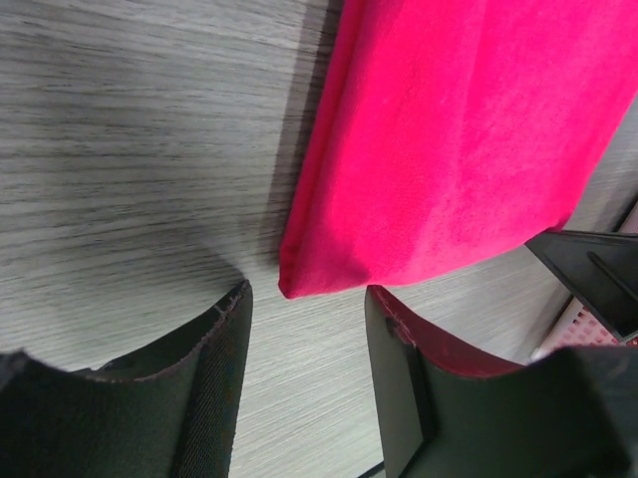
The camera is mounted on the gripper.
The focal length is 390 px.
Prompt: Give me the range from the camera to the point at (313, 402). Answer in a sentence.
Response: I'd estimate 229 millimetres.

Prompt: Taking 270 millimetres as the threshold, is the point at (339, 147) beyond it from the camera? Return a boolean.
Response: false

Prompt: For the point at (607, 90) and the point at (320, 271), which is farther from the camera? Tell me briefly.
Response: The point at (607, 90), by depth.

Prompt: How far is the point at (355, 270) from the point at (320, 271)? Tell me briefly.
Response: ~17 millimetres

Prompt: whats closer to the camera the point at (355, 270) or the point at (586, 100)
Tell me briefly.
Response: Going with the point at (355, 270).

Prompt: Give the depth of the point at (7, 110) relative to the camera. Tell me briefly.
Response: About 84 millimetres from the camera.

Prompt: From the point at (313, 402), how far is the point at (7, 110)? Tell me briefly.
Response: Around 201 millimetres.

